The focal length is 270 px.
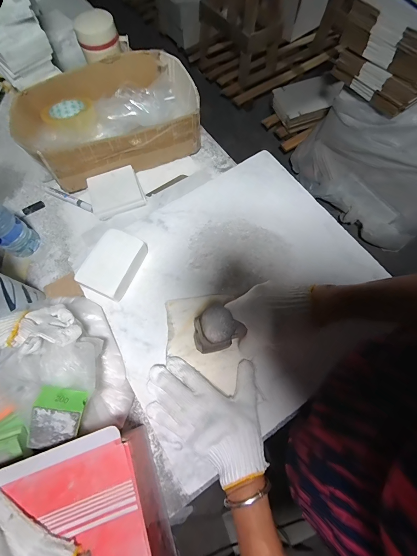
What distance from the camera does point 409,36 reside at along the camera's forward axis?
783mm

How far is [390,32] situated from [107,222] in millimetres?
1067

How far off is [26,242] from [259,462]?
1.800 ft

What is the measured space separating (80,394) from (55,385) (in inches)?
1.34

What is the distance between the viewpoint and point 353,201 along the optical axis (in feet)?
4.47

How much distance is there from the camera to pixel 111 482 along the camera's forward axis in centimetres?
33.2

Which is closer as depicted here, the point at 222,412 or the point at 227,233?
the point at 222,412

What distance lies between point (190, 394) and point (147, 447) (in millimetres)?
137

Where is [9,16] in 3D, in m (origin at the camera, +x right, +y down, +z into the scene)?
(-0.372, -0.491, 0.469)

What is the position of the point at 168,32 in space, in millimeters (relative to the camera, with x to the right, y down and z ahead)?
(-280, -1723, 1786)

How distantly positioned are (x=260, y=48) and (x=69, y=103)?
1.66 metres

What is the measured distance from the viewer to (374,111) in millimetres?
1021

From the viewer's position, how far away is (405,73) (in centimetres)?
85.4

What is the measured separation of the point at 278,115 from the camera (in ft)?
4.89

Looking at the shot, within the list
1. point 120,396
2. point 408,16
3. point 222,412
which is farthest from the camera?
point 408,16

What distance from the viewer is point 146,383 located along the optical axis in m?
0.41

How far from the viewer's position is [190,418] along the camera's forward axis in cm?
37.0

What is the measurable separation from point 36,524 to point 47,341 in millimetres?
200

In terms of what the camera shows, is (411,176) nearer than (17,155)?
No

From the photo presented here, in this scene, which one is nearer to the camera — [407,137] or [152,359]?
[152,359]

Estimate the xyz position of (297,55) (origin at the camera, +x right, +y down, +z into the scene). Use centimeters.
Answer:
(60.8, -152.8, 176.9)

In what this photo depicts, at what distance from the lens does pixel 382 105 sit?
3.194ft

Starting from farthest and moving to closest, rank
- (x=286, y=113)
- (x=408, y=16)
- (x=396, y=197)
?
(x=286, y=113)
(x=396, y=197)
(x=408, y=16)
